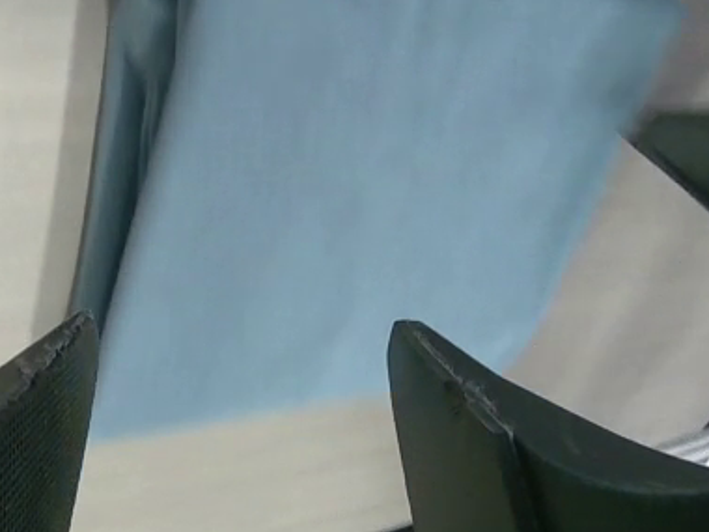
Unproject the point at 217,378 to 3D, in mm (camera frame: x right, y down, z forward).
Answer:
(-61, 50, 323)

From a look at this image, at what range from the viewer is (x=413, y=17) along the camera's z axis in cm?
27.5

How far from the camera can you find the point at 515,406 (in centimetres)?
9.8

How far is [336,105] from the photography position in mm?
276

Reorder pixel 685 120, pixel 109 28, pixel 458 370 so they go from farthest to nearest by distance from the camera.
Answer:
1. pixel 685 120
2. pixel 109 28
3. pixel 458 370

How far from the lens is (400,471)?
0.512 meters

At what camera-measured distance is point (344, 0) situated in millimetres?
250

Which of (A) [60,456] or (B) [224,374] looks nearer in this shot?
(A) [60,456]

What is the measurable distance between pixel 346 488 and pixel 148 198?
0.974 ft

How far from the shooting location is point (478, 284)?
398 mm

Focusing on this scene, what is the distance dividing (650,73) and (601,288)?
16.4 cm

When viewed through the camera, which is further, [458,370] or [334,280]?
[334,280]

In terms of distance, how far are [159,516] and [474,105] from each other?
0.889 feet

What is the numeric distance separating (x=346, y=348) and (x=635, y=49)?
20.4cm

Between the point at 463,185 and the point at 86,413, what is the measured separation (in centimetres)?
25.0

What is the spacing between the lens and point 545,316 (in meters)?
0.494

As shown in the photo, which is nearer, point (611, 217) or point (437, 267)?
point (437, 267)

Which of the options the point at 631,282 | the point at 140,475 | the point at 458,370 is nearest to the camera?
the point at 458,370

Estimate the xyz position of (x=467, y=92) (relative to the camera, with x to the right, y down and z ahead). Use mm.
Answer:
(48, -74, 319)

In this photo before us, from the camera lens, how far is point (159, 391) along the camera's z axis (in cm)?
30.7

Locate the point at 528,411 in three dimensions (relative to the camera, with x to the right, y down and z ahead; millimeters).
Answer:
(22, 18, 96)

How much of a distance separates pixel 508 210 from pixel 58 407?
304 mm

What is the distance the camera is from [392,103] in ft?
0.966
